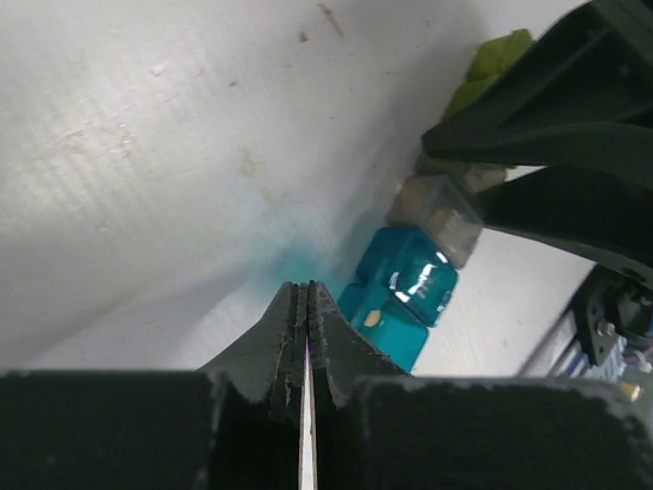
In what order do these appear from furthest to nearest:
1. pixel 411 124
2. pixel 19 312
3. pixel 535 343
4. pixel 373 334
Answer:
pixel 535 343, pixel 411 124, pixel 373 334, pixel 19 312

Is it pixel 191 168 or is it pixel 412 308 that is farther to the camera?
pixel 412 308

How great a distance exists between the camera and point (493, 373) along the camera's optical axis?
284 millimetres

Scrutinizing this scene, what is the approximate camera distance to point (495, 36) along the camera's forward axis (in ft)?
0.806

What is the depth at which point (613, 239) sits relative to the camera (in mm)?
180

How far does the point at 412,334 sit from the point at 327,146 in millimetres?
87

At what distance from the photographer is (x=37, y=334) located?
0.128m

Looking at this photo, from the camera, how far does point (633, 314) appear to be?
1.245 feet

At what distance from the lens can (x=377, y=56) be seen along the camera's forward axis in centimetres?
19.6

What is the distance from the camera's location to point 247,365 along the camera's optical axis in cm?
8.1

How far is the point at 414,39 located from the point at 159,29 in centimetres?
11.7

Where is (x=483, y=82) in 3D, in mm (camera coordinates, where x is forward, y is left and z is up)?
(218, -73, 76)

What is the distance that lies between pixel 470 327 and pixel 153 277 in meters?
0.180

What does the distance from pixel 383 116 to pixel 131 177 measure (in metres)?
0.110

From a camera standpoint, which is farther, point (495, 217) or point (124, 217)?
point (495, 217)

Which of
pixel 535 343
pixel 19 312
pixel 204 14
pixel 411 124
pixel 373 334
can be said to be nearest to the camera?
pixel 19 312

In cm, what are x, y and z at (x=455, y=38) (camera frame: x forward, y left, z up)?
(22.6, -6.3, 10.0)

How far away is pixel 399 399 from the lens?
33mm

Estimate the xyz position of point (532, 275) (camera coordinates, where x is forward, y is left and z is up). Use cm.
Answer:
(29.9, -12.9, -1.9)

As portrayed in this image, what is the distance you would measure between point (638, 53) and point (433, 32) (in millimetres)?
99

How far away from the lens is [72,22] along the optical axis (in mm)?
124

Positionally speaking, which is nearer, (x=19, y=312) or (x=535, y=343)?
(x=19, y=312)
